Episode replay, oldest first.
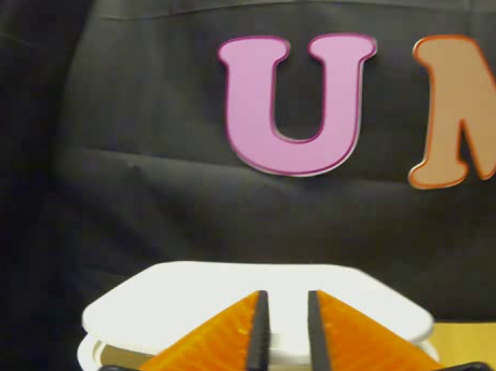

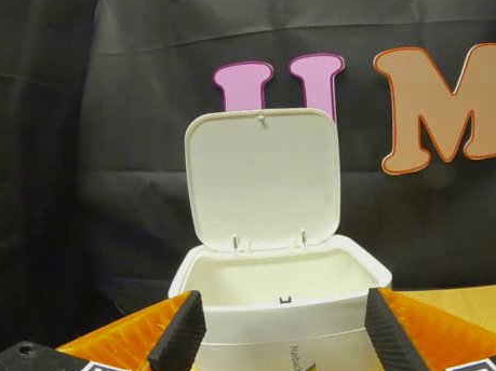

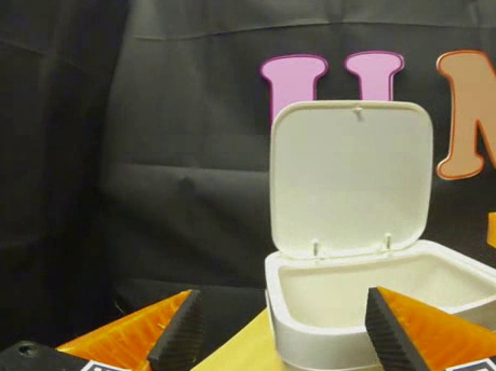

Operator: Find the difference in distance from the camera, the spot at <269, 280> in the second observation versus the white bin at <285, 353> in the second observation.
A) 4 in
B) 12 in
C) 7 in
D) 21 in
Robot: C
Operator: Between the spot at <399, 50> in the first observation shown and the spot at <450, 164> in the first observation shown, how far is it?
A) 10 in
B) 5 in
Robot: A
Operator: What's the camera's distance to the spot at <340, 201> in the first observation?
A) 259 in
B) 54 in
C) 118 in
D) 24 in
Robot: D
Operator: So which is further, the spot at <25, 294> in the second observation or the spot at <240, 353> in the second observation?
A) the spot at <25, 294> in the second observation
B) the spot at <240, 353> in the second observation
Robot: A
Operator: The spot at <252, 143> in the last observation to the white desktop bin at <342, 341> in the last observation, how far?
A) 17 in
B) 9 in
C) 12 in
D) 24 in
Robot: D
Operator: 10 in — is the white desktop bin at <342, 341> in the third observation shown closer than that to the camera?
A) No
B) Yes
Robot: B
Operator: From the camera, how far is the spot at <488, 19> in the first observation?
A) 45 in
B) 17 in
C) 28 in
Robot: B
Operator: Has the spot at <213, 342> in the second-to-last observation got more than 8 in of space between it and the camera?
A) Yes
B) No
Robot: A
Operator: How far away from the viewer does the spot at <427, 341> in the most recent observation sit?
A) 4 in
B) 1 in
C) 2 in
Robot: A
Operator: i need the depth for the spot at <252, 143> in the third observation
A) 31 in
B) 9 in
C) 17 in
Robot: A
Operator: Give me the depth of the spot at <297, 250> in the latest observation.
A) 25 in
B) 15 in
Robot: B
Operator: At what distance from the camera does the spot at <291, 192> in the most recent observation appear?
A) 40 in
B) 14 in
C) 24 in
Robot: B
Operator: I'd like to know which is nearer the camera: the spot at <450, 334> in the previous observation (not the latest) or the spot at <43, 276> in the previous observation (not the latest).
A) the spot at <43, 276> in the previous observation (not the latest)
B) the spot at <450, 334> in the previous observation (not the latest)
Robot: B
